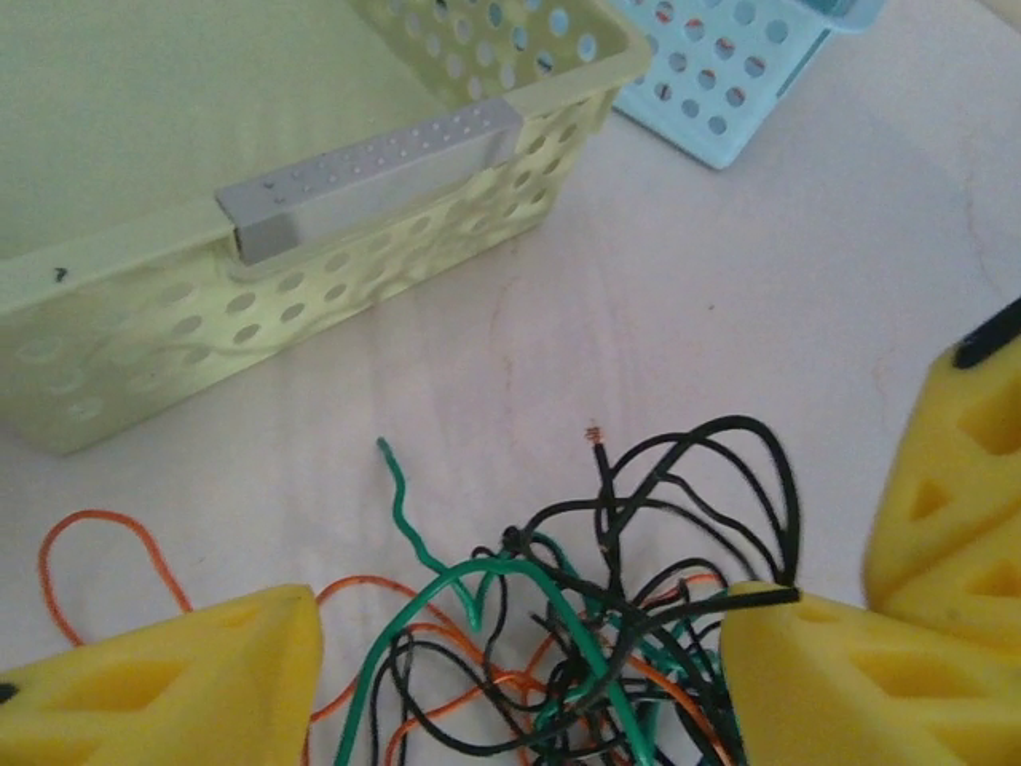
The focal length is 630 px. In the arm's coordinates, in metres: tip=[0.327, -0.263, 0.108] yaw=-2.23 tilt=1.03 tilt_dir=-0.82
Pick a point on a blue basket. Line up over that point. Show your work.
Blue basket: pixel (728, 59)
Spot straight below the gripper: (437, 685)
Gap right in the picture ≈ 0.100 m
Gap up in the picture ≈ 0.234 m
Picture right, in the arm's axes = (cos(yaw), sin(yaw)) = (cos(-2.23), sin(-2.23)) = (-0.612, -0.790)
Picture up, in the arm's axes = (-sin(yaw), cos(yaw)) = (0.790, -0.612)
Move = gap right × picture right + gap up × picture up = 0.100 × (-0.612, -0.790) + 0.234 × (0.790, -0.612) = (0.124, -0.222) m
New position = tip + move = (0.327, -0.263) + (0.124, -0.222) = (0.451, -0.485) m
Length of the move = √(0.124² + (-0.222)²) = 0.254 m
Lined up before the move (within 0.02 m)? 0.254 ≥ 0.02, so no
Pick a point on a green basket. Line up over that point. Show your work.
Green basket: pixel (240, 219)
Spot straight below the gripper: (437, 685)
Gap right in the picture ≈ -0.057 m
Gap up in the picture ≈ 0.075 m
Picture right, in the arm's axes = (cos(yaw), sin(yaw)) = (cos(-2.23), sin(-2.23)) = (-0.612, -0.790)
Picture up, in the arm's axes = (-sin(yaw), cos(yaw)) = (0.790, -0.612)
Move = gap right × picture right + gap up × picture up = -0.057 × (-0.612, -0.790) + 0.075 × (0.790, -0.612) = (0.094, -0.001) m
New position = tip + move = (0.327, -0.263) + (0.094, -0.001) = (0.421, -0.264) m
Length of the move = √(0.094² + (-0.001)²) = 0.094 m
Lined up before the move (within 0.02 m)? 0.094 ≥ 0.02, so no
